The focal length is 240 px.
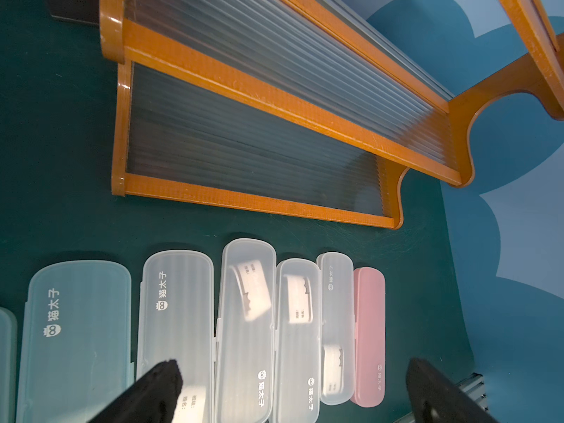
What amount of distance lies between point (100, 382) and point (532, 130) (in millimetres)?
882

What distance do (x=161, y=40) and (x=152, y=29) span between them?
1.0 centimetres

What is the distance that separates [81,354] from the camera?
0.702 feet

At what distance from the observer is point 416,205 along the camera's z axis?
0.570m

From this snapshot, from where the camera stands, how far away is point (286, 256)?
14.04 inches

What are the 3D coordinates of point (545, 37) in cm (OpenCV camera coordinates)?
(23.7, -14.7, 20.7)

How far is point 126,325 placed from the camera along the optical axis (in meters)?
0.235

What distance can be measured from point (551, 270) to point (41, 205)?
0.880 metres

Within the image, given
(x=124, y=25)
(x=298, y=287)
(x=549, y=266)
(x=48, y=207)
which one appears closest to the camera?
(x=124, y=25)

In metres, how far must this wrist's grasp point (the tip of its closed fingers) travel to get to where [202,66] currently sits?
0.184

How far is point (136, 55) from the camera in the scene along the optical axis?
15.6cm

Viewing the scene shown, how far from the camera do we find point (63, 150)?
25.2 centimetres

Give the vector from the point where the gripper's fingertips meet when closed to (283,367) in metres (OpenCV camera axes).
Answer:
(-0.003, 0.139, 0.214)

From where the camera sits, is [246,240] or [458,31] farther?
[458,31]

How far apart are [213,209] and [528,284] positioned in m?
0.720

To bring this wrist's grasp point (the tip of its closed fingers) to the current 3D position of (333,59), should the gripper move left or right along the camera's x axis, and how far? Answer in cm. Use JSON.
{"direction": "right", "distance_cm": 5.3}

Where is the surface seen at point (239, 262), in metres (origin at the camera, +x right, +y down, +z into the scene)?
(-0.054, 0.063, 0.305)

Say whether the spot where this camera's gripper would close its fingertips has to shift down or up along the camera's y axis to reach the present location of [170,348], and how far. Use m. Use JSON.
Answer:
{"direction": "down", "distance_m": 0.079}

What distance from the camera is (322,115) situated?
23.3 cm

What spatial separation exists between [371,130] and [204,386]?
331 millimetres

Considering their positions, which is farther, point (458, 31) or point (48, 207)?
point (458, 31)

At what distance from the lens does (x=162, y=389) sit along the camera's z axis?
0.080 metres

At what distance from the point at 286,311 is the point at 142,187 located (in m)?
0.226

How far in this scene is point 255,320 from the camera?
30.0 centimetres

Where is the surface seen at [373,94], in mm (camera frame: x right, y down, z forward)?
(115, -135, 295)

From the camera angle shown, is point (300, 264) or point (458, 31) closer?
point (300, 264)

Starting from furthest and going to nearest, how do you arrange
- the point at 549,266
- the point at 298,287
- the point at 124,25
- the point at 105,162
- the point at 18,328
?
the point at 549,266 > the point at 298,287 > the point at 105,162 > the point at 18,328 > the point at 124,25
